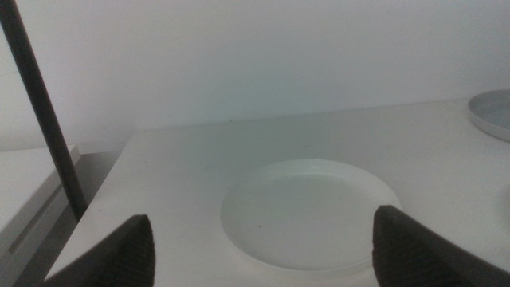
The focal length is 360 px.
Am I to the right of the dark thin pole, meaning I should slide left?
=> Yes
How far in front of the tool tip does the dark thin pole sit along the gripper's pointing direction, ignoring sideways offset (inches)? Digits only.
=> 10.9
